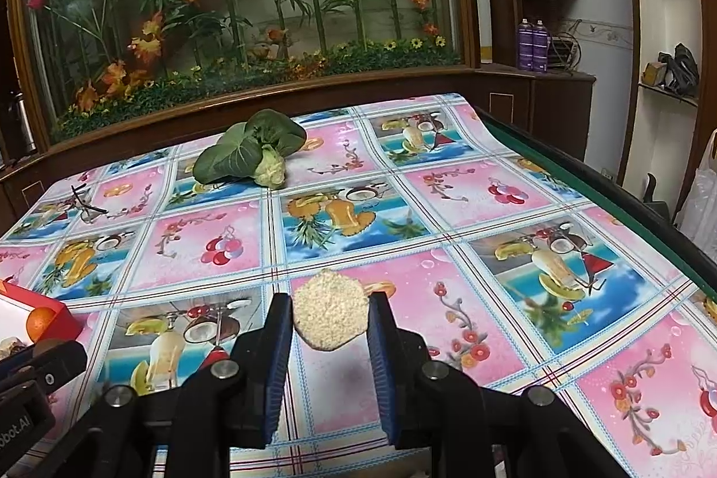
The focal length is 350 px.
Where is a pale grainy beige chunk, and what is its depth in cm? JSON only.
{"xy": [332, 304], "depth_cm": 12.5}
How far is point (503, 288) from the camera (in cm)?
21.4
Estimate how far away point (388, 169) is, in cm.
40.1
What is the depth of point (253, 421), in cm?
6.3
